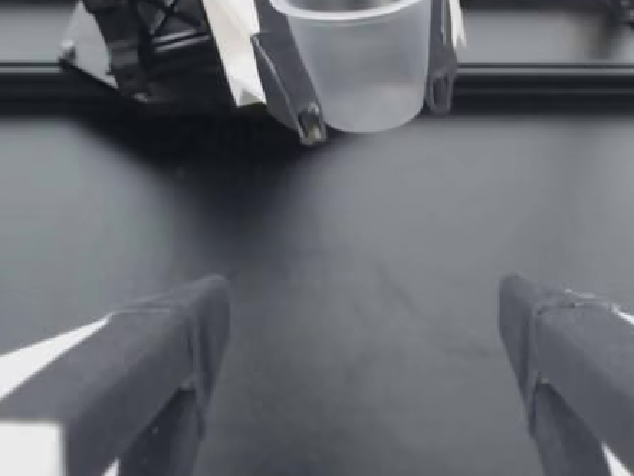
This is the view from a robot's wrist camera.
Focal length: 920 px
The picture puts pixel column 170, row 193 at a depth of 510 millimetres.
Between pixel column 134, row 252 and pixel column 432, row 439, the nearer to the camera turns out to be pixel column 432, row 439.
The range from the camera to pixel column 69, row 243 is 477 millimetres.
